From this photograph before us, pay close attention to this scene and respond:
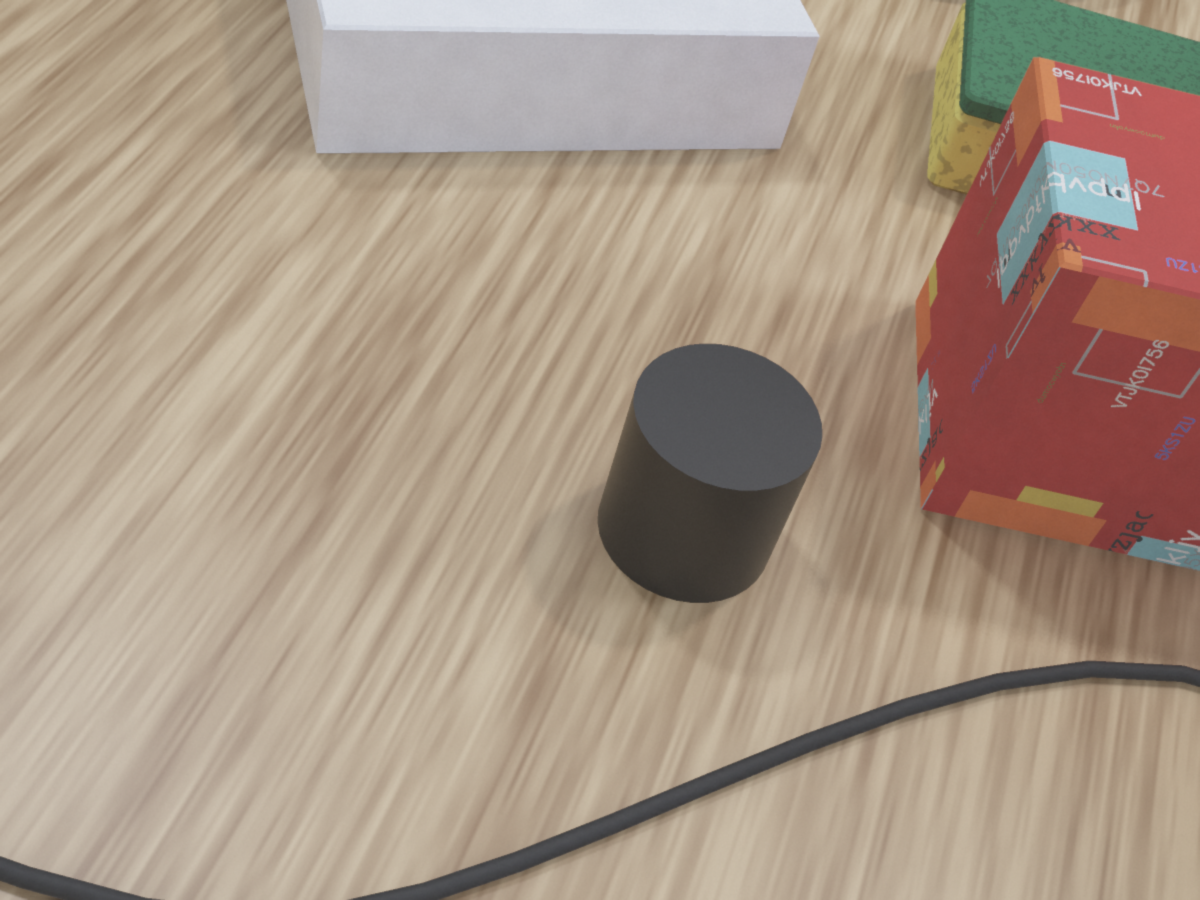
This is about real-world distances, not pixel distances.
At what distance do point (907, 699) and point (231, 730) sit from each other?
12.7cm

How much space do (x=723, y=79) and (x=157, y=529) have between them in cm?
18.3

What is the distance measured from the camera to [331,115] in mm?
355

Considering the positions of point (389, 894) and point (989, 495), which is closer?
point (389, 894)

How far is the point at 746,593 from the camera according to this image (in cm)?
30.2

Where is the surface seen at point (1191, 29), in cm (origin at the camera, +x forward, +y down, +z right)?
(48.3, -13.6, 19.2)

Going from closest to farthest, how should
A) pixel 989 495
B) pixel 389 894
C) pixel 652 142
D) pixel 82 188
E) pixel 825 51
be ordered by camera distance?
pixel 389 894 < pixel 989 495 < pixel 82 188 < pixel 652 142 < pixel 825 51

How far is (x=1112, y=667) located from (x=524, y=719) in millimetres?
122

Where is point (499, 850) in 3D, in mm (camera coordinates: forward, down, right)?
(257, 69, -17)

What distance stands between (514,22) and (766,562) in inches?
5.63

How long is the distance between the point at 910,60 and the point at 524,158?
0.439ft

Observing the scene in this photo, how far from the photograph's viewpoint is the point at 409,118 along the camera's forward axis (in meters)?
0.361

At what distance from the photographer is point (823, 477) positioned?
327 mm

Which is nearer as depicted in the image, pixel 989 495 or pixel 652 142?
pixel 989 495

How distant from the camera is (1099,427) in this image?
0.983ft

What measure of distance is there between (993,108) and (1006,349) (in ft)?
0.374

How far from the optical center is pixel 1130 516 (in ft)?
1.044

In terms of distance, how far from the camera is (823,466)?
32.9 centimetres

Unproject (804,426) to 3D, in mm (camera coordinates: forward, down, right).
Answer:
(284, -4, 39)

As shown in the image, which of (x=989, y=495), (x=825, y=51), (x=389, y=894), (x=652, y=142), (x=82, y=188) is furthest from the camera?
(x=825, y=51)

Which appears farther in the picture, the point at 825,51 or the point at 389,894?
the point at 825,51

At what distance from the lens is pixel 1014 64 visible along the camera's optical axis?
0.392 meters

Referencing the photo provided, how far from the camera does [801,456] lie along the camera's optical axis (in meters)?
0.279
